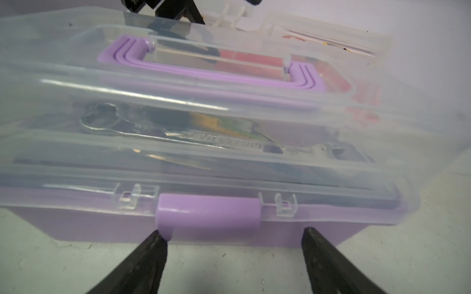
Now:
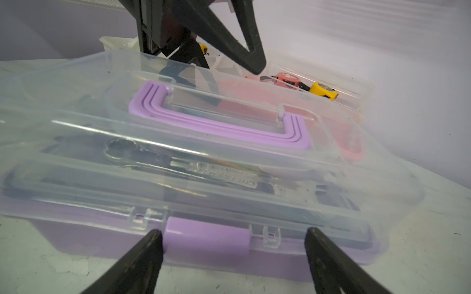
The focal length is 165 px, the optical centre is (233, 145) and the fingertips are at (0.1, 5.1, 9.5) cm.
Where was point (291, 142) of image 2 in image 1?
[303, 89]
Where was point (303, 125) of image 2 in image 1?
[315, 73]
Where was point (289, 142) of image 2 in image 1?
[301, 89]
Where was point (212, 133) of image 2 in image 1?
[204, 79]
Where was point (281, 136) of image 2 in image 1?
[291, 84]
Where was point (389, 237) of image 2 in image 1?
[419, 194]
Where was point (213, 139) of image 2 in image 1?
[206, 89]
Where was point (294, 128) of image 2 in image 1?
[304, 76]
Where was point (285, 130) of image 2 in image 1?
[295, 79]
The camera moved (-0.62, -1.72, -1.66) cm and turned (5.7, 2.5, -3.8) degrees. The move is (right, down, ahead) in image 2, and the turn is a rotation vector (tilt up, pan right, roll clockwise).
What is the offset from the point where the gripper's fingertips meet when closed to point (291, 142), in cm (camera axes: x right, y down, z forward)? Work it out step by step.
Match in image 1: (303, 89)
Lens distortion: small
Corrected for the turn = (303, 89) rotated by (-5.7, -2.5, 3.8) degrees = (296, 112)
Disparity in y = 112 − 142 = -30 px
Pixels from centre = 112 − 145 = -33 px
Depth = (focal length × move down − pixels from centre × move ahead) ÷ disparity = (165 × (-1.72) − (-33) × (-1.66)) ÷ (-30) = (-283.8 − 54.78) ÷ (-30) = -338.58 ÷ (-30) = 11.3 cm
Right of the camera = (x − centre x) × depth ÷ focal length = (291 − 233) × 11.3 ÷ 165 = 4.0 cm
Down from the camera = (y − centre y) × depth ÷ focal length = (142 − 145) × 11.3 ÷ 165 = -0.2 cm
From the fingertips = (right, down, depth) − fingertips = (4.0, -0.2, 11.3) − (0.1, 5.1, 9.5) = (3.9, -5.3, 1.8) cm
Between the fingers? no
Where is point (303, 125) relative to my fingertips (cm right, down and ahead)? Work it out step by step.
Match in image 1: (315, 73)
Lens distortion: small, but non-square pixels can throw off triangulation
Depth by eye ≈ 12.3 cm
Right of the camera ≈ 5.2 cm
Down from the camera ≈ -1.3 cm
From the fingertips = (right, down, depth) − fingertips = (5.2, -1.3, 12.3) − (0.1, 5.1, 9.5) = (5.1, -6.4, 2.8) cm
Between the fingers? no
